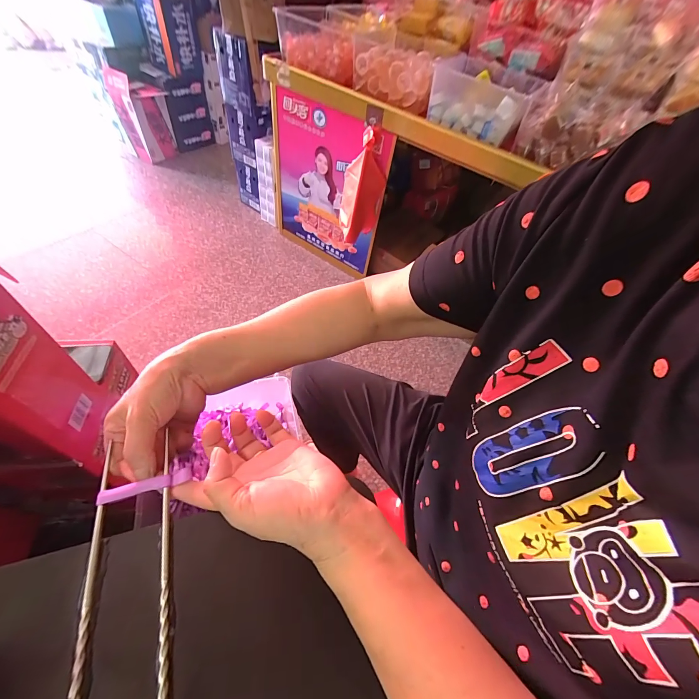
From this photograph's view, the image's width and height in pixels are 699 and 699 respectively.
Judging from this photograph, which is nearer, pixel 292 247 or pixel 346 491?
pixel 346 491

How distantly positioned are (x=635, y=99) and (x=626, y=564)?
146.5 centimetres

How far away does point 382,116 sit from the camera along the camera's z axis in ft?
3.691

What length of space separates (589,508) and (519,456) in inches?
1.92

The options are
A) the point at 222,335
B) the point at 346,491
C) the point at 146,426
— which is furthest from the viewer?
the point at 222,335

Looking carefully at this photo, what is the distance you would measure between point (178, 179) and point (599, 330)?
8.939 ft

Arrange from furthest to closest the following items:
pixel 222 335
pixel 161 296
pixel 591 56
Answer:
pixel 161 296 > pixel 591 56 > pixel 222 335

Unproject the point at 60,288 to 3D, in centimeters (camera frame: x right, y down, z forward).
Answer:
(-130.2, -27.3, 142.3)

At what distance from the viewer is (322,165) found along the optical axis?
4.553 feet

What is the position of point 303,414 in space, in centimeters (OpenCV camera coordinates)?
(-10.4, 14.6, 71.1)

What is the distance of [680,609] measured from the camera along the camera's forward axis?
0.155m

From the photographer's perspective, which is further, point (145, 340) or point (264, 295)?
point (264, 295)

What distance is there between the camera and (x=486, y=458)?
263 millimetres

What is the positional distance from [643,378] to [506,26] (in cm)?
159.9

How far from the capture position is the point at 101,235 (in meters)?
1.655

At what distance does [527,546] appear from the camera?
231 mm

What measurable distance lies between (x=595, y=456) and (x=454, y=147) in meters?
1.159

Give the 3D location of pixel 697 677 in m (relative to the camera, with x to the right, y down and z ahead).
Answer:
(0.158, 0.149, 0.143)

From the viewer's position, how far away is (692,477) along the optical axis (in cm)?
14.8

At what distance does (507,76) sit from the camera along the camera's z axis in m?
1.170

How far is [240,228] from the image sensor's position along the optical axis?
6.120 ft

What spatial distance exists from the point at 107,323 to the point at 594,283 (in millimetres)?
1612
